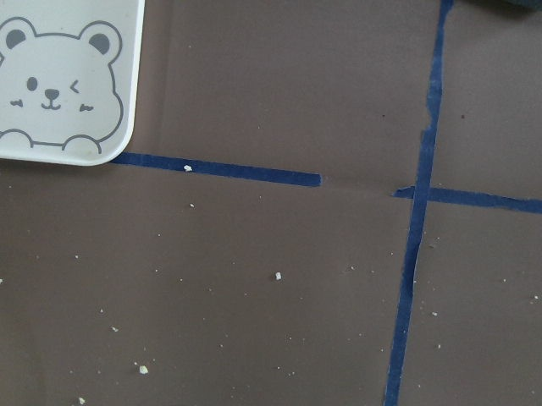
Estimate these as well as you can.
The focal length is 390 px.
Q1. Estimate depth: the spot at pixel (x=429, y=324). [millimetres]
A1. It's roughly 282 mm from the lens.

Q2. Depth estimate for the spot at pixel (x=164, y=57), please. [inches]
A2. I'd say 11.7 in.

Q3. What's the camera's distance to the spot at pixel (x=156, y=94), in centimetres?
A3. About 29.8 cm from the camera.

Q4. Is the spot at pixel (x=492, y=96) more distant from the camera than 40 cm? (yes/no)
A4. no

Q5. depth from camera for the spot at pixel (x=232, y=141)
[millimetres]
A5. 294 mm.

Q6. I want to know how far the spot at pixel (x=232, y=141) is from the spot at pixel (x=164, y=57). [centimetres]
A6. It's about 8.3 cm.

